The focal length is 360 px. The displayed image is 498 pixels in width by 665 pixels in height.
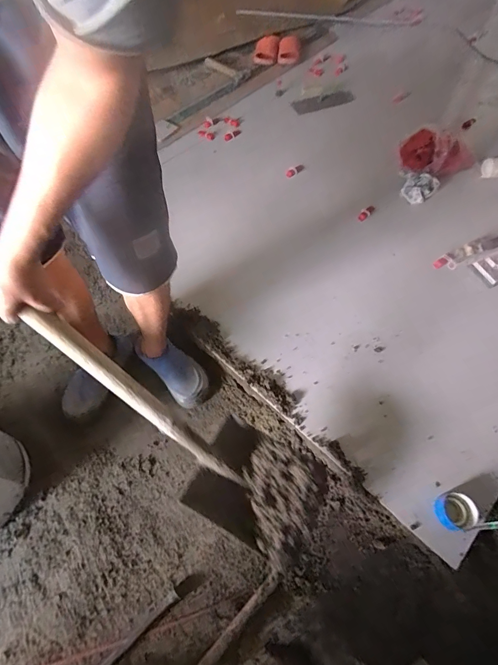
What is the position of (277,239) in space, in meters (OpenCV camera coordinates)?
(0.109, -0.359, 1.385)

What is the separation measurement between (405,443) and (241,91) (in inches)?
63.33

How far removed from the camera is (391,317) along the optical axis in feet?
3.41

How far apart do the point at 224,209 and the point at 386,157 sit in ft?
2.12

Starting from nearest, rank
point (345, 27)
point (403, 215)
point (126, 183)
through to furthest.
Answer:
point (126, 183) < point (403, 215) < point (345, 27)

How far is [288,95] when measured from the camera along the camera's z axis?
1575 millimetres

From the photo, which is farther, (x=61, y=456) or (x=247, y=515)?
(x=61, y=456)

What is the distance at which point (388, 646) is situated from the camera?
71.3cm

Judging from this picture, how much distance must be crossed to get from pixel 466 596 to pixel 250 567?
0.45 meters

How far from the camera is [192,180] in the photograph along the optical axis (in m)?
1.47

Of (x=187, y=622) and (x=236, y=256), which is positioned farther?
(x=236, y=256)

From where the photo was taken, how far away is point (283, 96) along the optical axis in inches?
62.23

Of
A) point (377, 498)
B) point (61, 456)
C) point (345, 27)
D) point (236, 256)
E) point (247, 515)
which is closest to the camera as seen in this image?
point (247, 515)

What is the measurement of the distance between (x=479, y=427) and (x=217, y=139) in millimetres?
1367

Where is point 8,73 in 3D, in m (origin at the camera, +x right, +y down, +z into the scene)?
(-0.269, -0.289, 0.402)

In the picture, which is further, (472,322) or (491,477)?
(472,322)

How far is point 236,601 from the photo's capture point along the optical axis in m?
0.76

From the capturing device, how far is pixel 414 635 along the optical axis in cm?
72.1

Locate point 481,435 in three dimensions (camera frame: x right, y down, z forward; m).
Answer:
(0.577, 0.256, 0.887)

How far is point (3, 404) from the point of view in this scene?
97.6 cm

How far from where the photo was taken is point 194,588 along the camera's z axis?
0.77 metres

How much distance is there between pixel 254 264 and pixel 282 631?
3.637 feet

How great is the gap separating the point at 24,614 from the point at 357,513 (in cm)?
74.9
